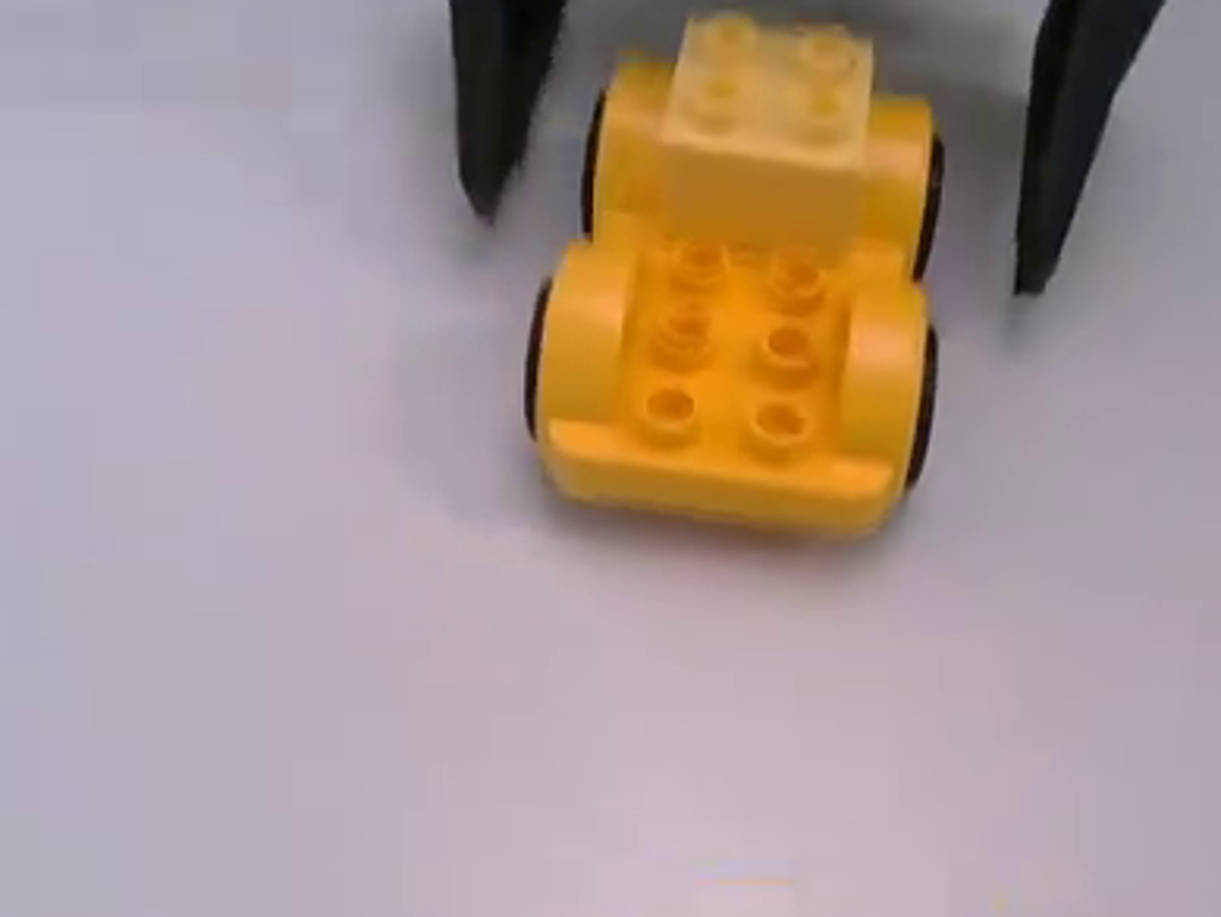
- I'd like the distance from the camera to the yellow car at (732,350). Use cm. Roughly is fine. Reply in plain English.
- Estimated at 19cm.
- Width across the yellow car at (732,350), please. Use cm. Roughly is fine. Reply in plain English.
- 5cm, roughly.
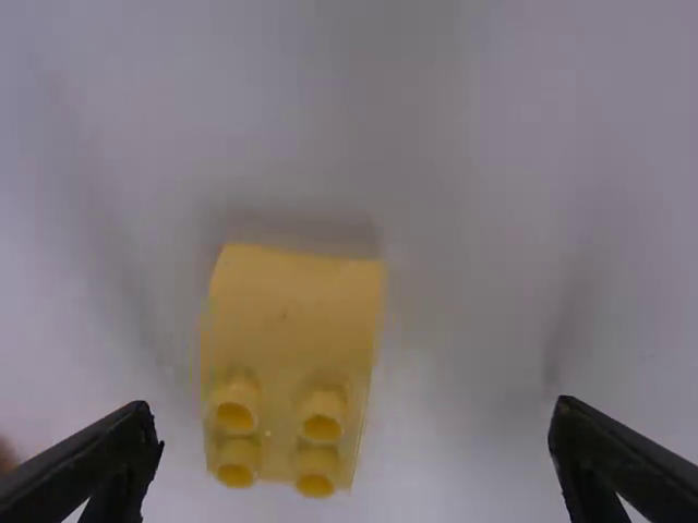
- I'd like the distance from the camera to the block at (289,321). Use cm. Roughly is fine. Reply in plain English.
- Estimated at 8cm.
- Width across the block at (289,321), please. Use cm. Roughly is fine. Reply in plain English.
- 3cm, roughly.
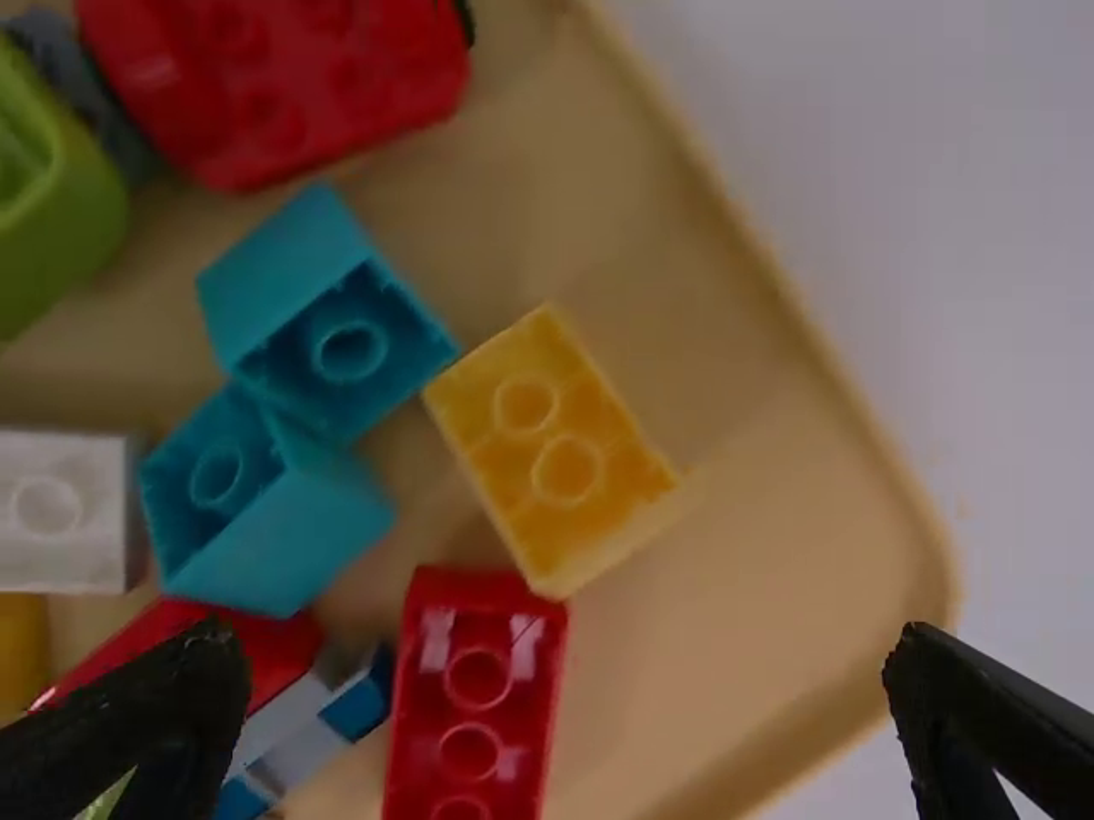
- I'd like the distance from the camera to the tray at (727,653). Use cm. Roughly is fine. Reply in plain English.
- Estimated at 16cm.
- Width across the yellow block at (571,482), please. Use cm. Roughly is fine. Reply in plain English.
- 3cm, roughly.
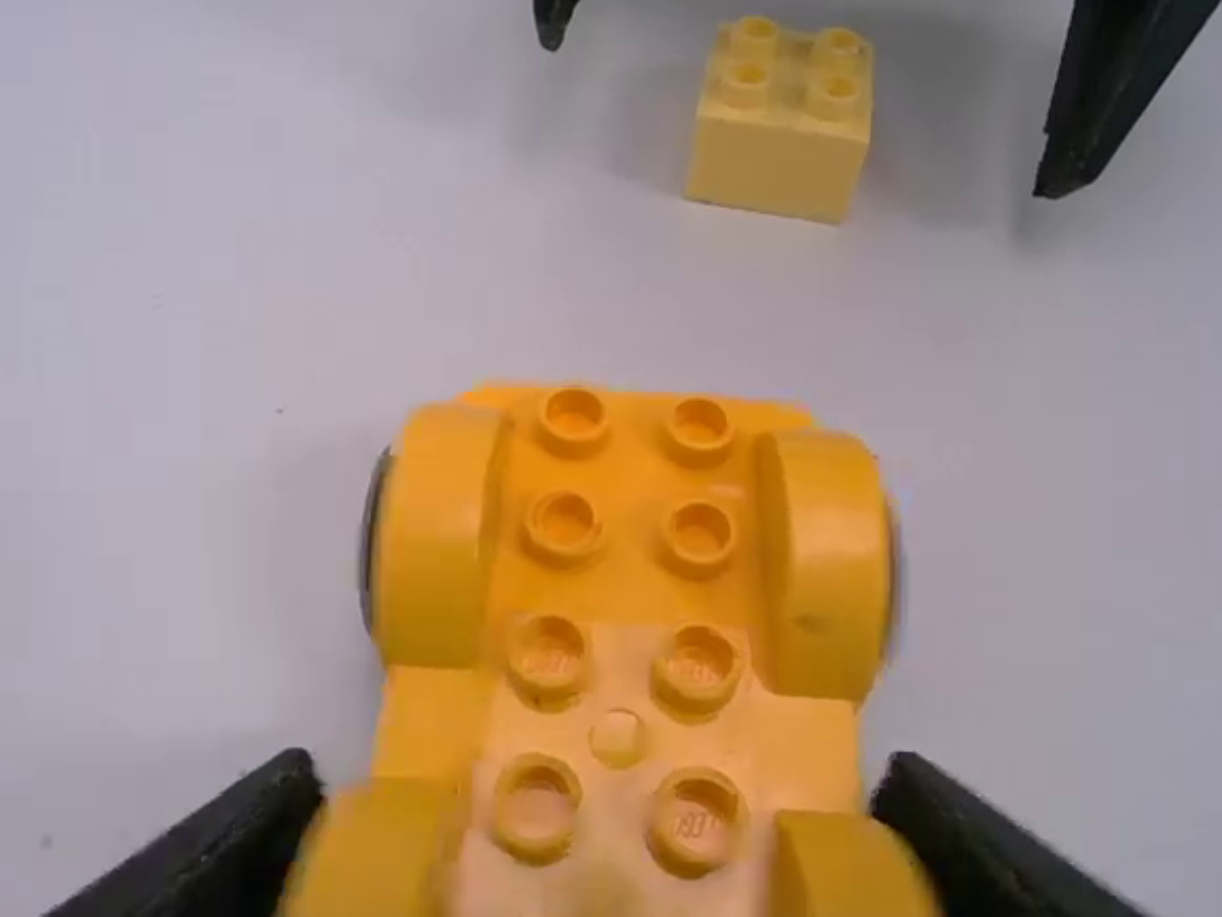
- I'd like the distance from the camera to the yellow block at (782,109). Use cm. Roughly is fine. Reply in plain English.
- Estimated at 15cm.
